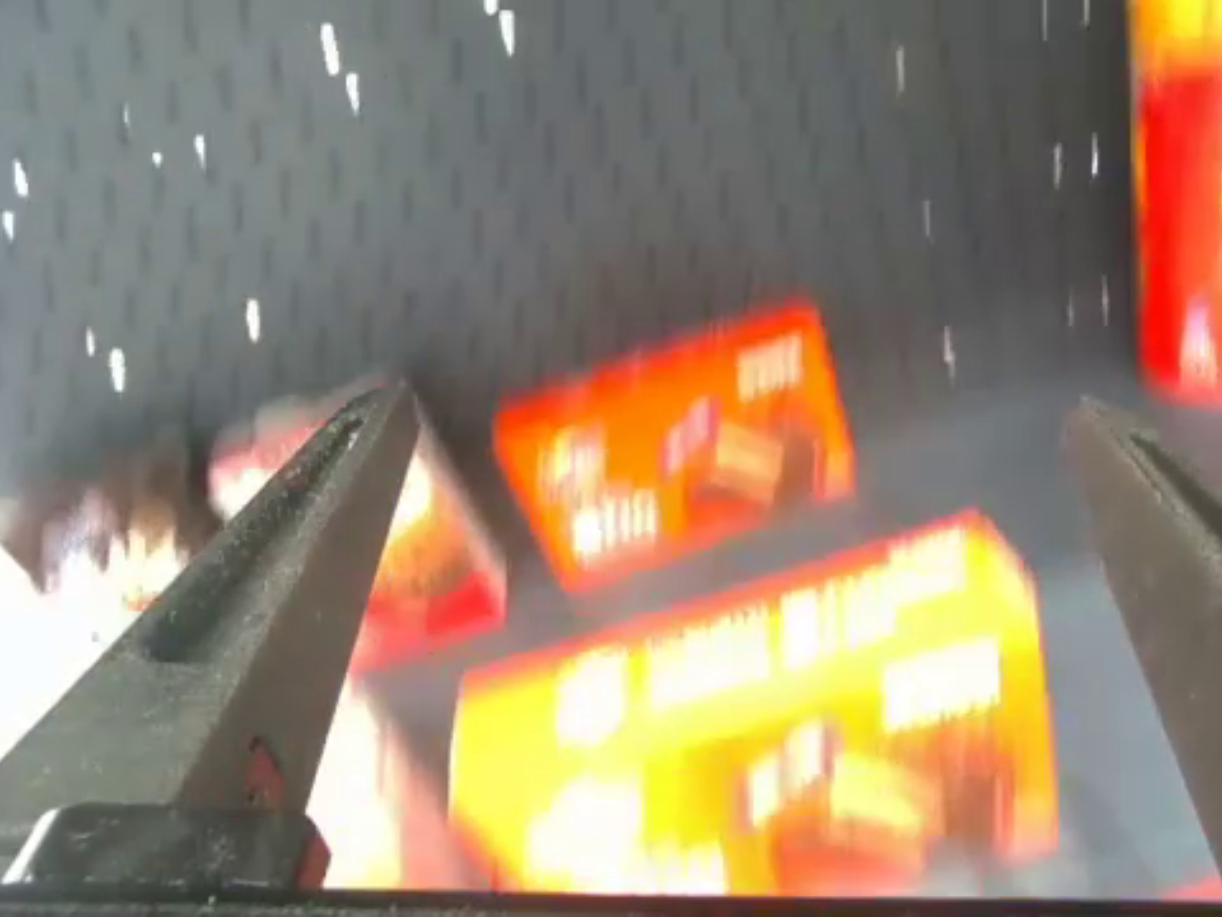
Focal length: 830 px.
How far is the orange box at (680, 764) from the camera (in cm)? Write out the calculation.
Physical size ≈ 17.8 cm
Endpoints: (459, 821), (1044, 673)
Size in the image = √((1044 - 459)² + (821 - 673)²) = 603 px
Distance = focal length · physical size / size in the image = 830 · 17.8 / 603 = 24.5 cm
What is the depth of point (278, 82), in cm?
36.0
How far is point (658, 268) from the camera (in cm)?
43.3
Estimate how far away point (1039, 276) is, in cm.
47.0
